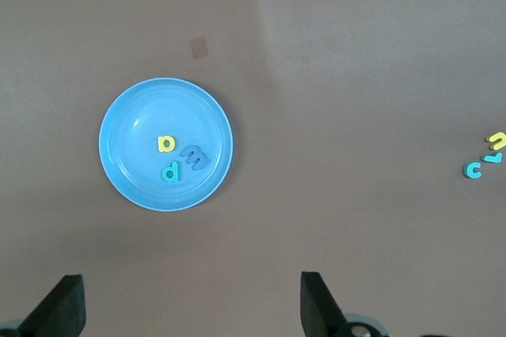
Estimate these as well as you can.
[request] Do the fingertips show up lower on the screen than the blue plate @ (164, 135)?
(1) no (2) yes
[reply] 2
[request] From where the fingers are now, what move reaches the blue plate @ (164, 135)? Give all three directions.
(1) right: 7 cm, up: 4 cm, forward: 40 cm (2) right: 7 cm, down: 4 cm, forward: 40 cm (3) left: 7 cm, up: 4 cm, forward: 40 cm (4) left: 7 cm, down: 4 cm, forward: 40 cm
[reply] 3
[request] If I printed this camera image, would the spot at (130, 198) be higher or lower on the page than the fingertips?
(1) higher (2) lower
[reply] 1
